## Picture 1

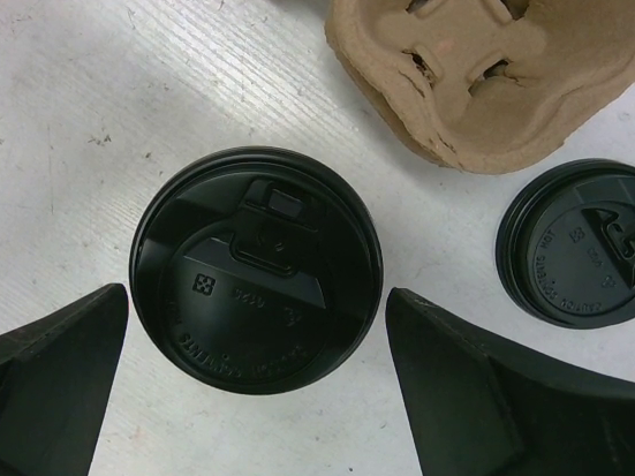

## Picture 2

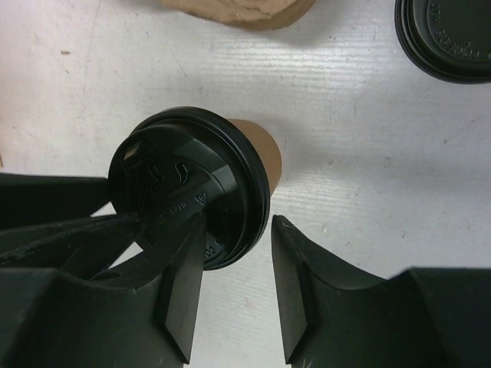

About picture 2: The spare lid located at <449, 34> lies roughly 14.9 centimetres from the fingertips.
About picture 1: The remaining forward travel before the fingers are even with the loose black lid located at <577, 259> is 5.7 centimetres.
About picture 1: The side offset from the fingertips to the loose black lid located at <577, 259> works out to 16.2 centimetres right.
